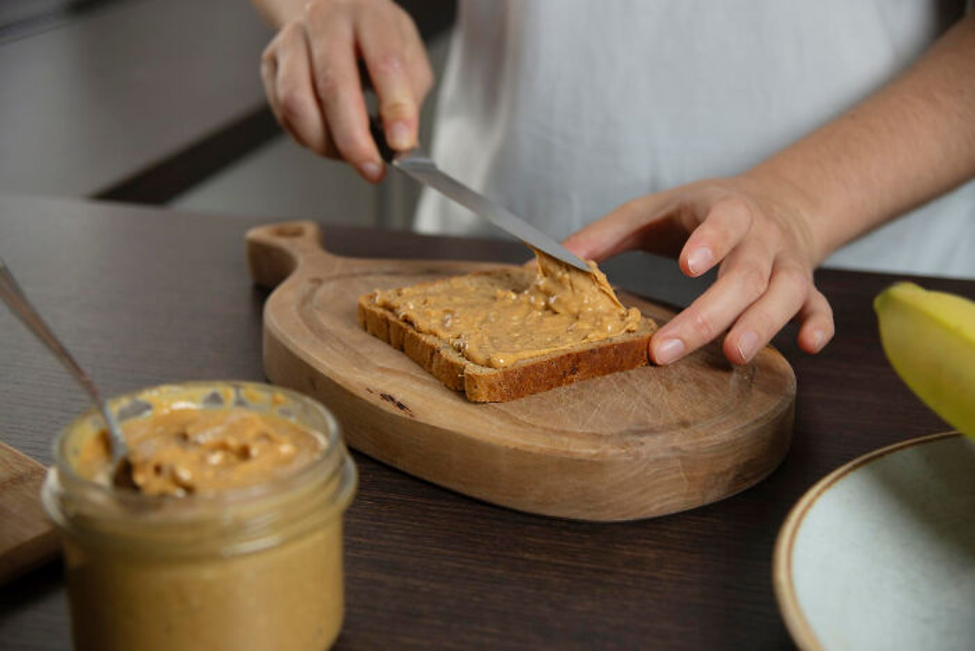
Of the jar rim at pixel (215, 498) and the slice of toast at pixel (509, 375), the one farther from the camera is the slice of toast.
The maximum extent of the jar rim at pixel (215, 498) is roughly 9.2 centimeters.
From the viewpoint of this photo, the wooden cutting board at pixel (523, 435) is 64.5 centimeters away.
The length of the slice of toast at pixel (509, 375) is about 12.6 centimeters.
Looking through the camera, the butter knife at pixel (470, 198) is about 77.0 centimeters away.
